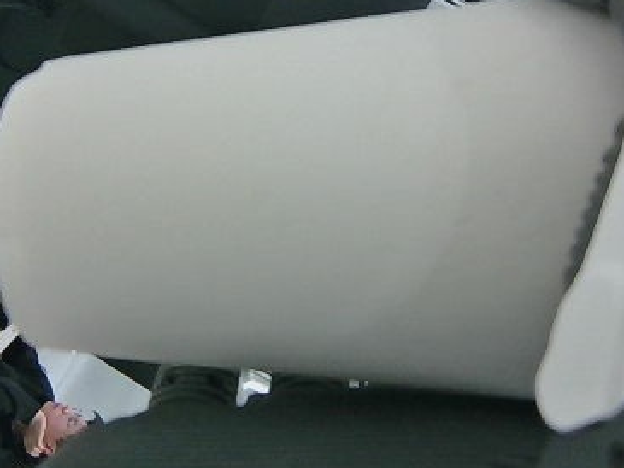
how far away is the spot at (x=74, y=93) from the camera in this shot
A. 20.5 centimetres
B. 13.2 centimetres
B

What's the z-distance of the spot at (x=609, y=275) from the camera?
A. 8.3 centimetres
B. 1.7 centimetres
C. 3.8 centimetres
A

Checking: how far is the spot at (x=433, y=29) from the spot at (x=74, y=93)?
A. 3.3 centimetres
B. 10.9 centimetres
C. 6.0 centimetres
C

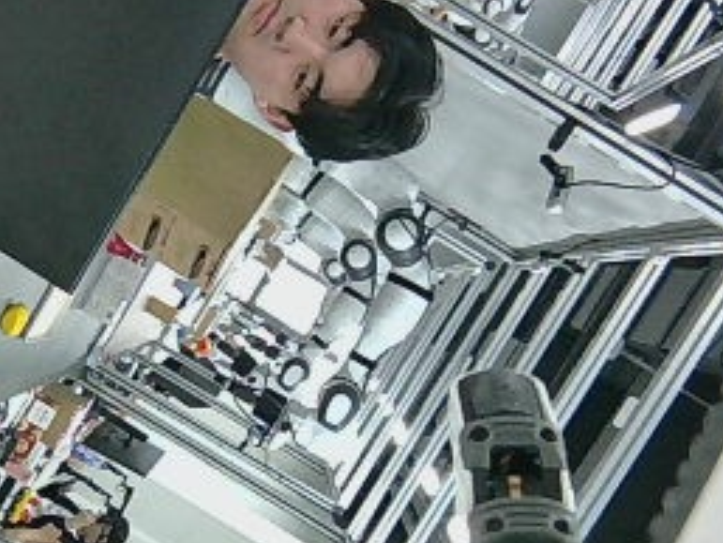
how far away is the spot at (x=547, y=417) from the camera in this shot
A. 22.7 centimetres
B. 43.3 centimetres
A

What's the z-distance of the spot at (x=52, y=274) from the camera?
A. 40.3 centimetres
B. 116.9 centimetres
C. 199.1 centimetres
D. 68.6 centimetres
D

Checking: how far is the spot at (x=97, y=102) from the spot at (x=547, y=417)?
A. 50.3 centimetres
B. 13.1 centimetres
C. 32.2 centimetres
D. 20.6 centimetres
A

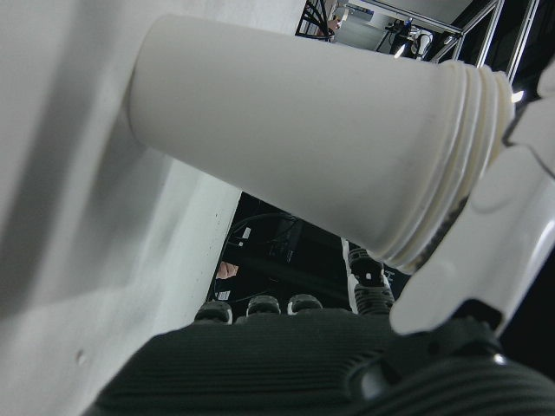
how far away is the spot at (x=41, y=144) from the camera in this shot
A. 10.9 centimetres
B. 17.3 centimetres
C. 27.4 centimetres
A

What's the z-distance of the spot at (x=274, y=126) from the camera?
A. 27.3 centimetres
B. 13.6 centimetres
B

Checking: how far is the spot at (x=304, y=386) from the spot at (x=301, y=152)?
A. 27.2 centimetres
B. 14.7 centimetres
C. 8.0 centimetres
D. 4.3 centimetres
C

